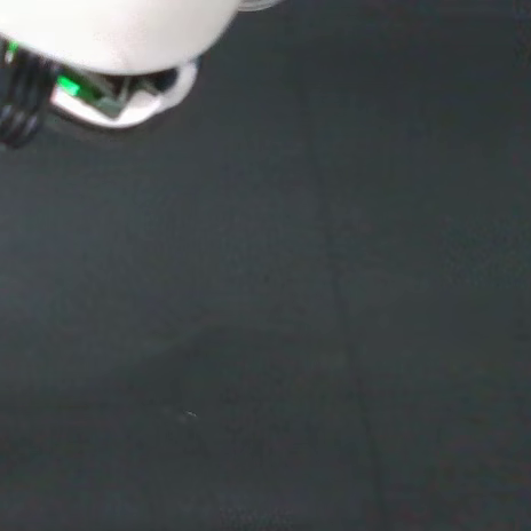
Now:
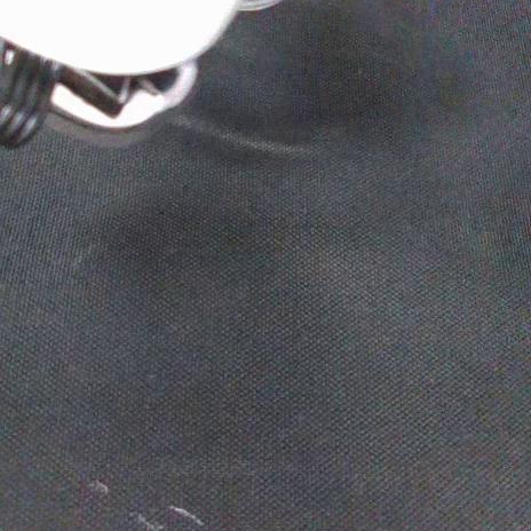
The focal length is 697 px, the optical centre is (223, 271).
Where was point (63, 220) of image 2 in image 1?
[145, 328]
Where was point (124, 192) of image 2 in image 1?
[164, 317]
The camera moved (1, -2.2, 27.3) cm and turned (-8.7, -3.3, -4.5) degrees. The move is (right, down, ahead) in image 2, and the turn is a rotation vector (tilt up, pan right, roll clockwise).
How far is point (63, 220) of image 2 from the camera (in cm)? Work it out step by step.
Same point in image 1: (145, 328)
Lens distortion: small
Corrected for the turn = (145, 328) rotated by (8.7, 3.3, 4.5) degrees = (185, 217)
Disparity in x = 185 − 63 = 122 px
Pixels from centre = 185 − 223 = -38 px
Depth = (focal length × move right − pixels from centre × move ahead) / disparity = (697 × 1 − (-38) × 27.3) / 122 = (697 − (-1037.4)) / 122 = 1734.4 / 122 = 14.2 cm
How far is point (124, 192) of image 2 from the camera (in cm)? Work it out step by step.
Same point in image 1: (164, 317)
Lens distortion: small
Corrected for the turn = (164, 317) rotated by (8.7, 3.3, 4.5) degrees = (205, 208)
Disparity in x = 205 − 124 = 81 px
Pixels from centre = 205 − 223 = -18 px
Depth = (focal length × move right − pixels from centre × move ahead) / disparity = (697 × 1 − (-18) × 27.3) / 81 = (697 − (-491.4)) / 81 = 1188.4 / 81 = 14.7 cm
